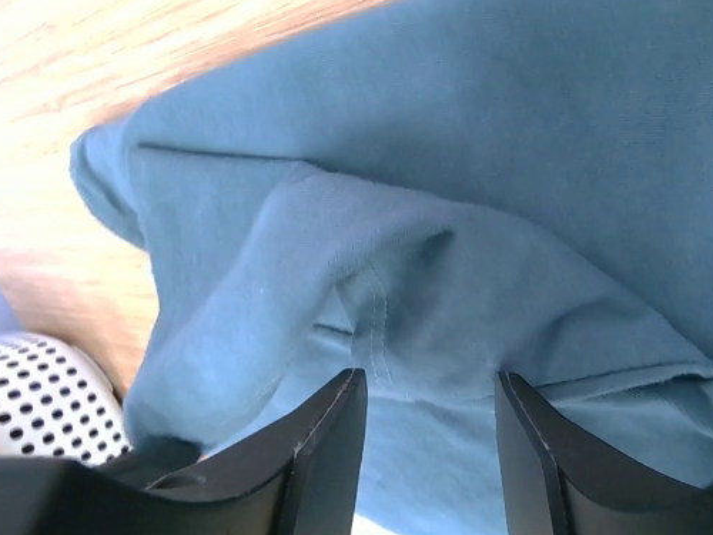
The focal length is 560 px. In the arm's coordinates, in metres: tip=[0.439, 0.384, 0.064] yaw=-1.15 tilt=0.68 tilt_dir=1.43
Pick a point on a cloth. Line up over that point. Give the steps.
Cloth: at (605, 189)
Where the gripper would land: (446, 369)
Error right in the image ≈ 0.027 m
Error up in the image ≈ 0.049 m
Image right, in the arm's axes = (cos(yaw), sin(yaw)) = (cos(-1.15), sin(-1.15)) = (0.408, -0.913)
Image up, in the arm's axes = (-sin(yaw), cos(yaw)) = (0.913, 0.408)
Move = error right * image right + error up * image up = 0.027 * (0.408, -0.913) + 0.049 * (0.913, 0.408) = (0.056, -0.005) m
Target = tip + move = (0.439, 0.384) + (0.056, -0.005) = (0.495, 0.379) m
Distance to move = sqrt(0.056^2 + (-0.005)^2) = 0.056 m
Already lined up (within 0.02 m)? 0.056 >= 0.02, so no
